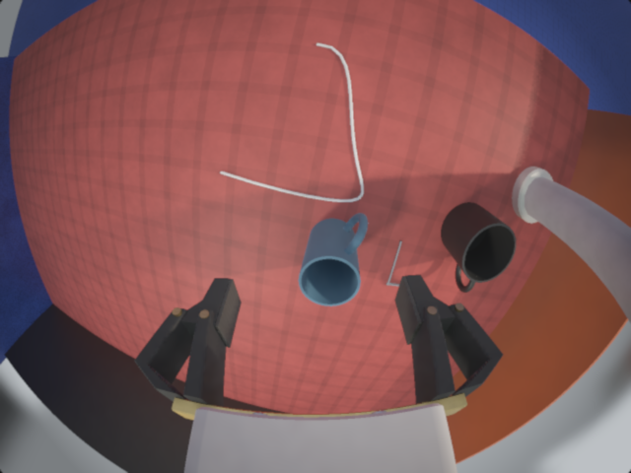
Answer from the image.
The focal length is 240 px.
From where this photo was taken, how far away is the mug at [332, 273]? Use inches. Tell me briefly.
I'd say 12.9 in.

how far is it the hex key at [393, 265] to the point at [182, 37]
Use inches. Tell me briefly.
I get 18.5 in.

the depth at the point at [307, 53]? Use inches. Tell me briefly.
Roughly 9.6 in.

